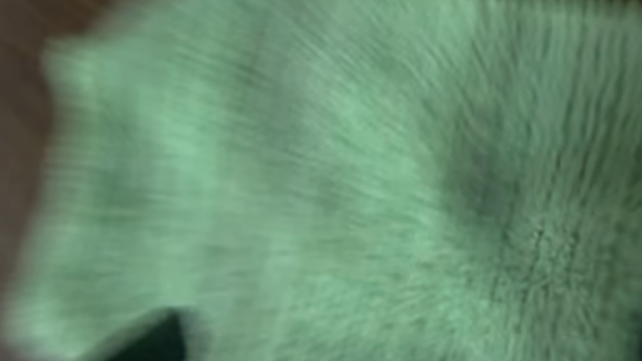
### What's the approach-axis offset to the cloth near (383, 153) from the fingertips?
Roughly 5.7 cm ahead of the tips.

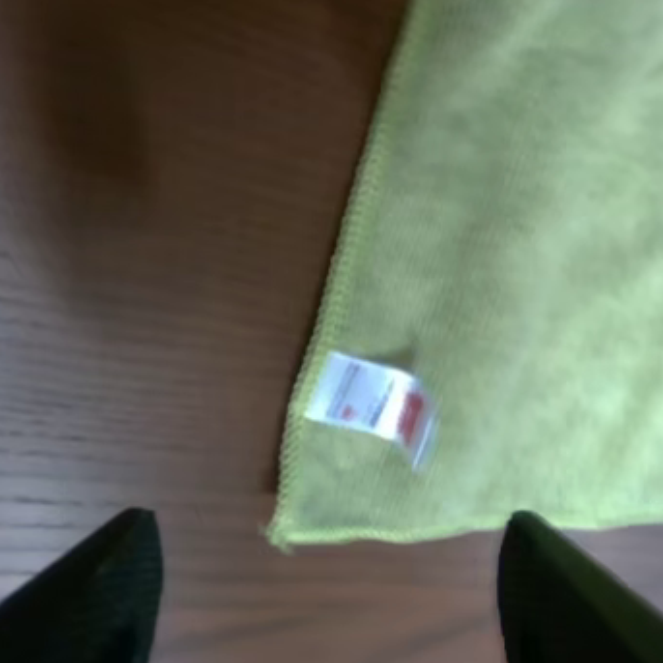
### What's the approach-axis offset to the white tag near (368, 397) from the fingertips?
Roughly 8.3 cm ahead of the tips.

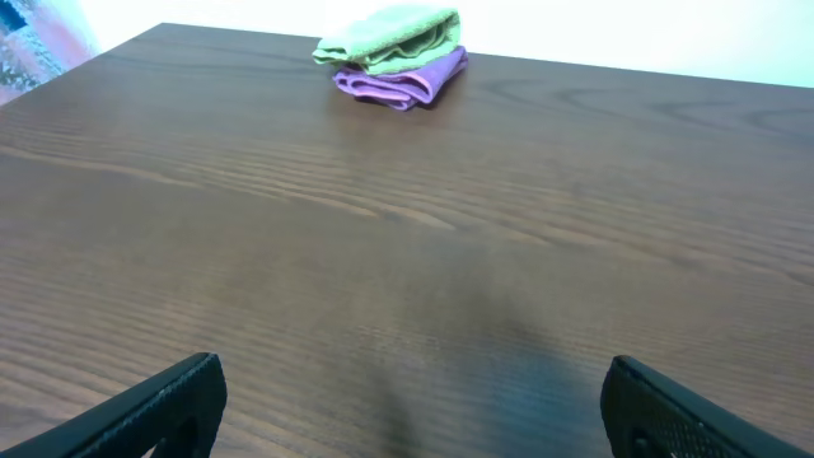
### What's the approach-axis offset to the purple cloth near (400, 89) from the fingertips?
Roughly 38.5 cm ahead of the tips.

